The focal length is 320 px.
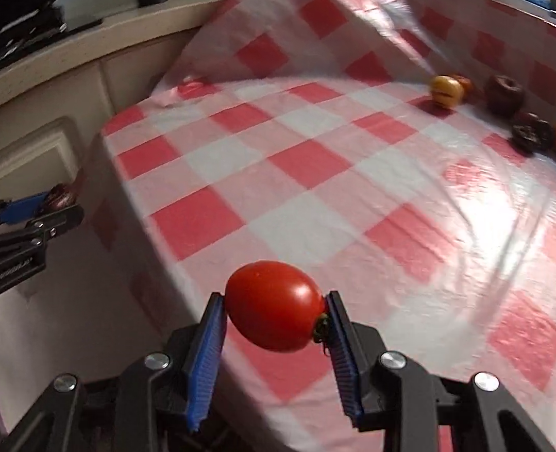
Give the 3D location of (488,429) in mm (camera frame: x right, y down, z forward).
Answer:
(45, 43, 46)

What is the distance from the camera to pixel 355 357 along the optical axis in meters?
0.08

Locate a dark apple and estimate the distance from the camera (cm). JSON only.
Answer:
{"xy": [505, 92], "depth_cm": 33.3}

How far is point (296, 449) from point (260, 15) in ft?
1.58

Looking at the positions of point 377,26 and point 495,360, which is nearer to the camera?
point 495,360

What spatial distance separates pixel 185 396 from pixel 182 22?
0.47 metres

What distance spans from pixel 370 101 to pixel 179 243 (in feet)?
0.97

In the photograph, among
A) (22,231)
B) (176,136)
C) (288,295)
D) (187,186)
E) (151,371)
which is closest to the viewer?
(151,371)

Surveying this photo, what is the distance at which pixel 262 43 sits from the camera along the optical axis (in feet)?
1.31

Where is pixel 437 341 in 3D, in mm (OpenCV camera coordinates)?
(93, 68, 159)

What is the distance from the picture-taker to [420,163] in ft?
0.91

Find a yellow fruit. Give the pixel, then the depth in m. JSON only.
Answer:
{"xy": [446, 89], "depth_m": 0.341}

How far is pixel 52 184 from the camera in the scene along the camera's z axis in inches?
16.53

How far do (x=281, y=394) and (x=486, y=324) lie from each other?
0.13 meters

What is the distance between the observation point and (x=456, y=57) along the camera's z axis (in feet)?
1.39

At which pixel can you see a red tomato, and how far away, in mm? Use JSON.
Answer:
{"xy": [272, 306], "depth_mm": 103}

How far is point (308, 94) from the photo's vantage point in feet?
1.25

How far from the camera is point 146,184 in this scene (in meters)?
0.27

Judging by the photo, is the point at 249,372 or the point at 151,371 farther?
the point at 249,372

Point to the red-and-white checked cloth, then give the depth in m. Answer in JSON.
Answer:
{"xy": [329, 172], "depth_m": 0.267}

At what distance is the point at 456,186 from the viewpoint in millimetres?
252
